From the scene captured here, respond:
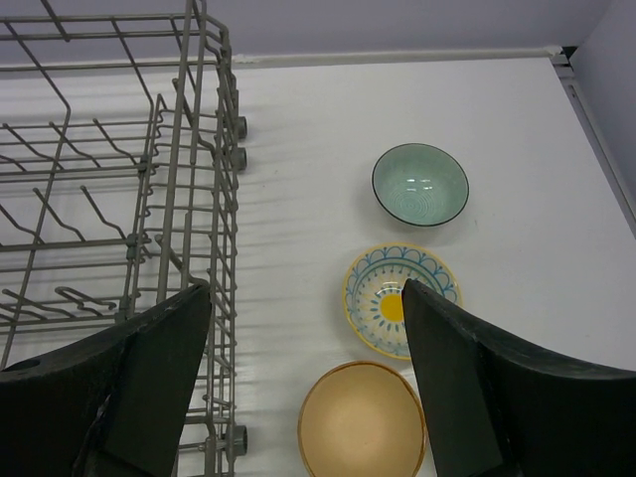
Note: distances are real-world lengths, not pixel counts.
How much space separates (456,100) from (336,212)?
26.4cm

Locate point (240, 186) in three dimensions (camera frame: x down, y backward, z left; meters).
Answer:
(-0.070, -0.502, 0.101)

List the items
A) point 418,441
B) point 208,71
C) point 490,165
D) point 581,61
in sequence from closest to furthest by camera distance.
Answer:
point 418,441, point 490,165, point 208,71, point 581,61

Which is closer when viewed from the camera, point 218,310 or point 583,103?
point 218,310

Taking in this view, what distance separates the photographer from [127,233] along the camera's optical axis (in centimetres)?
46.1

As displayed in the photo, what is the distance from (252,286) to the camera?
0.447 m

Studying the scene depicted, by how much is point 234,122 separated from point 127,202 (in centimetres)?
16.4

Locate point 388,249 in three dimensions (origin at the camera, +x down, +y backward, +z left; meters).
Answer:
(0.009, -0.421, -0.073)

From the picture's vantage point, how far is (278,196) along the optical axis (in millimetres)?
499

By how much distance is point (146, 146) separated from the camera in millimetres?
493

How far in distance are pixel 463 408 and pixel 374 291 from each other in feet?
1.157

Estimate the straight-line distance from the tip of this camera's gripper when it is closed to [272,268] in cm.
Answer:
31.2

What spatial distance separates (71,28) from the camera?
1.750 feet

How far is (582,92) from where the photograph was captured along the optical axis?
0.621 m

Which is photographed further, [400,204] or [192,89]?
[192,89]

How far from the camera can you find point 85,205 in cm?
47.6

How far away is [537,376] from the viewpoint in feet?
0.198

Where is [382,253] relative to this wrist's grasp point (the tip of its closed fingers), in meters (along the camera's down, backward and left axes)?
(-0.006, -0.273, -0.072)

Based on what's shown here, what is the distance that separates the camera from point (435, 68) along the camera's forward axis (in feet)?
1.986

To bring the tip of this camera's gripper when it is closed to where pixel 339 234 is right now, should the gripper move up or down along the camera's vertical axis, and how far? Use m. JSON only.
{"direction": "up", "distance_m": 0.028}

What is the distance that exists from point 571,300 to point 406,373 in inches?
8.58

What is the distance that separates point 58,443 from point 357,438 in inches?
13.98

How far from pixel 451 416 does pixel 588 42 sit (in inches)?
29.89

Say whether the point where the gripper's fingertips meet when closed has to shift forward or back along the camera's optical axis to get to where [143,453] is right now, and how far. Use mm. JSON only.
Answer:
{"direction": "back", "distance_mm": 56}

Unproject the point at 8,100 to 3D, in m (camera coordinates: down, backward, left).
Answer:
(-0.197, -0.545, 0.437)

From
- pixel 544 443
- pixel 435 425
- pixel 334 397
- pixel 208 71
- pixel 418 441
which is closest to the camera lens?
pixel 544 443
